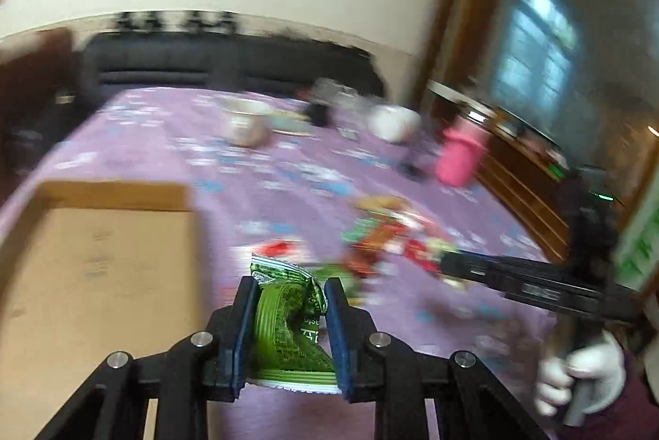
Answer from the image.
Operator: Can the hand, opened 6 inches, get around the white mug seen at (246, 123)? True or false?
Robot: True
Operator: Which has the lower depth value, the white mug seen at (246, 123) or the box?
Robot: box
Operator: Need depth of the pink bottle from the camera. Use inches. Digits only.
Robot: 18.6
